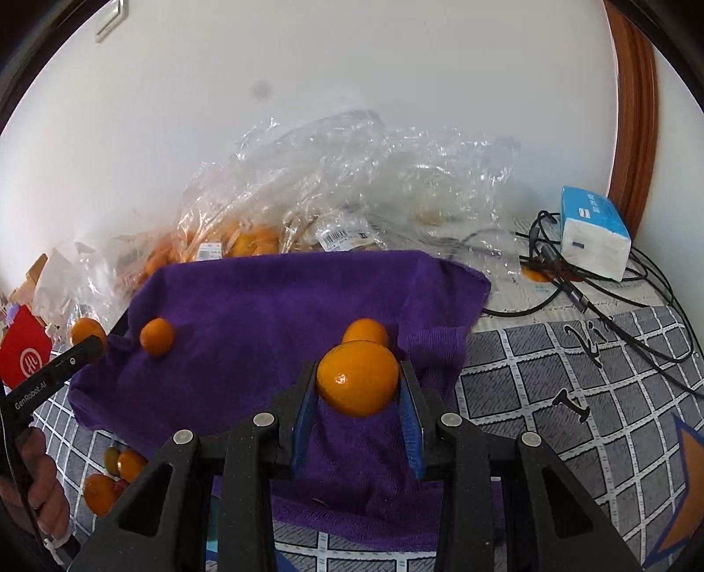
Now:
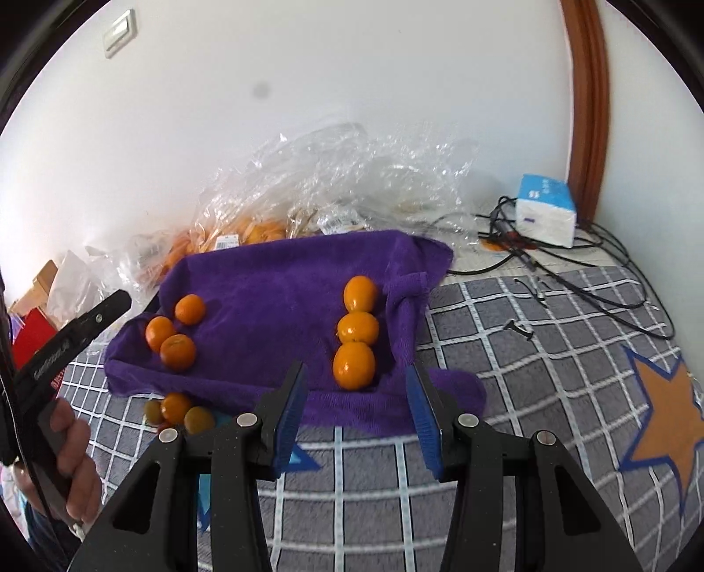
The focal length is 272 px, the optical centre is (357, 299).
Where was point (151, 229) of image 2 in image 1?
[138, 228]
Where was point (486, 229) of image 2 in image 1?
[526, 252]
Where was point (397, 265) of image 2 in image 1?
[418, 303]
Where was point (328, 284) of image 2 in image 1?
[325, 319]
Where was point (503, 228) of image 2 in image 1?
[548, 253]
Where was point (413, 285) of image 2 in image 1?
[445, 348]
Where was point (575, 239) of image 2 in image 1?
[625, 270]
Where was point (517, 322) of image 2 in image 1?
[570, 394]
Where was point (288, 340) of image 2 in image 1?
[265, 399]
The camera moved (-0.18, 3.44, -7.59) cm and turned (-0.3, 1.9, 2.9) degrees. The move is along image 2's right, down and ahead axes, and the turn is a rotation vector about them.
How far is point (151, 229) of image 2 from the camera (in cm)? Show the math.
Match in image 1: (138, 228)
Lens distortion: too large to triangulate
Depth ~ 45.8 cm
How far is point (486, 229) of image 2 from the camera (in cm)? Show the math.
Match in image 1: (526, 252)
Lens distortion: too large to triangulate
Depth ~ 35.0 cm
